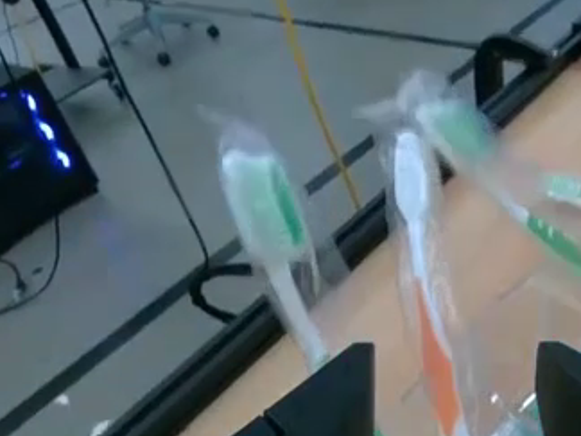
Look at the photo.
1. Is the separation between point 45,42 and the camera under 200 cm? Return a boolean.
false
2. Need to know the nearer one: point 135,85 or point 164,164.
point 164,164
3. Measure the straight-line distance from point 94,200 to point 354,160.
99 cm
